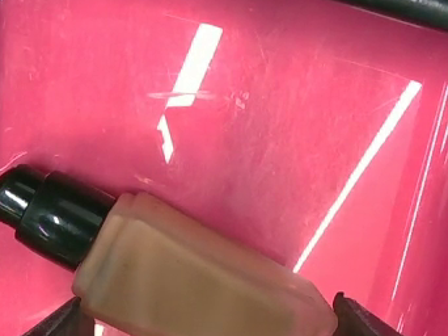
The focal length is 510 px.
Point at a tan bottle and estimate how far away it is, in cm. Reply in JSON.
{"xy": [157, 276], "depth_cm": 13.6}
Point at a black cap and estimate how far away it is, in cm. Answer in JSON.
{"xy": [55, 214], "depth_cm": 13.8}
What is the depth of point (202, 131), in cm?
15.5
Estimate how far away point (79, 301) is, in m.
0.138
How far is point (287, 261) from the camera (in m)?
0.176
